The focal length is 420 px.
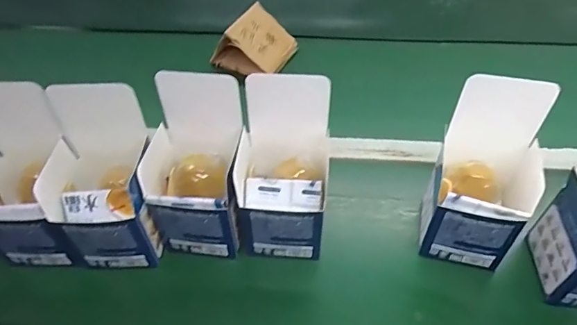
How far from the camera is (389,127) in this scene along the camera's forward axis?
34.58 inches

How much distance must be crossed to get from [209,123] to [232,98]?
0.040 m

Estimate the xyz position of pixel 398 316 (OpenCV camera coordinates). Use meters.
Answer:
(0.119, 0.166, 0.452)

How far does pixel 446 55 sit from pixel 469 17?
0.089 m

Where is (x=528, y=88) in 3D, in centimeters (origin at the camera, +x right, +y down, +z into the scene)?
(21.8, -6.7, 38.0)

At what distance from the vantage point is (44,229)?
15.97 inches

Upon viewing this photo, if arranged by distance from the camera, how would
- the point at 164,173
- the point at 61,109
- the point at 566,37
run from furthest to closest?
the point at 566,37, the point at 164,173, the point at 61,109

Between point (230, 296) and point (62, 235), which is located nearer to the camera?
point (62, 235)

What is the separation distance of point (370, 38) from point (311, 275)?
1.605ft

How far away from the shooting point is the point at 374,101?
852 millimetres

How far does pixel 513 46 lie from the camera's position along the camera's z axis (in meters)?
0.779

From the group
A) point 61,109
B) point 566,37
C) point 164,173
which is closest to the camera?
point 61,109

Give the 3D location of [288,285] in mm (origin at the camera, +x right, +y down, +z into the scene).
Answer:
(0, 140, 475)

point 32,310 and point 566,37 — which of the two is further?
point 566,37

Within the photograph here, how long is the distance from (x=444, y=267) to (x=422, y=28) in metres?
0.520

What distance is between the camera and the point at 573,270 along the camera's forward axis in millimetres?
384

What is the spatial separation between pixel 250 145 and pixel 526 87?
0.266m

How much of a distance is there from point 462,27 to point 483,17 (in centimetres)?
5.1

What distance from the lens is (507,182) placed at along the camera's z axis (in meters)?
0.448

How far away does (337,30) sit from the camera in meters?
0.779

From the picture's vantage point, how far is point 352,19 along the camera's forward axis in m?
0.805

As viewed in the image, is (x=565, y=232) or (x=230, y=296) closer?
(x=565, y=232)

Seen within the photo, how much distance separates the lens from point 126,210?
0.415m
